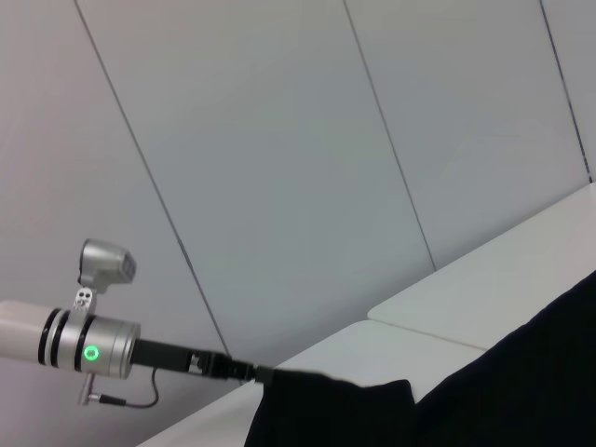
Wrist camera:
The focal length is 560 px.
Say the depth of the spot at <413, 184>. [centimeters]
approx. 96.6 centimeters
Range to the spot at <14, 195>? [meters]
approx. 0.725 meters
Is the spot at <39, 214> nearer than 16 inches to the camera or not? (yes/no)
no
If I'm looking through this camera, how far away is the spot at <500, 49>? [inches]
approx. 39.7 inches
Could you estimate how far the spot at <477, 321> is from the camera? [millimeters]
approx. 709 millimeters
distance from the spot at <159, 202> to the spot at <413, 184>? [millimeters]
approx. 428 millimeters
